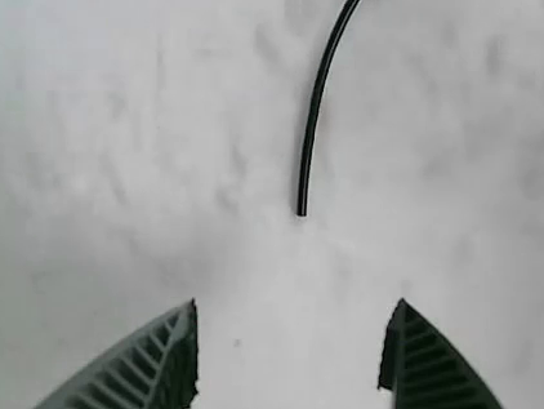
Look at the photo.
**Question:** Looking at this photo, what's the depth of the spot at 163,178 in millimetres? Number only.
**Answer:** 187

**Question:** Depth estimate for the spot at 12,44, please. Use millimetres. Number only.
**Answer:** 194

**Question:** Can you measure the spot at 491,194 to the spot at 339,4 in millimetres? Number only.
**Answer:** 72

**Question:** What is the true 3D distance from the spot at 382,163 to the spot at 361,381 in millimetres? Number only.
**Answer:** 65

**Question:** How far apart are the spot at 163,178 and the spot at 12,44 in real space, point to point in millimetres? Number only.
**Answer:** 71

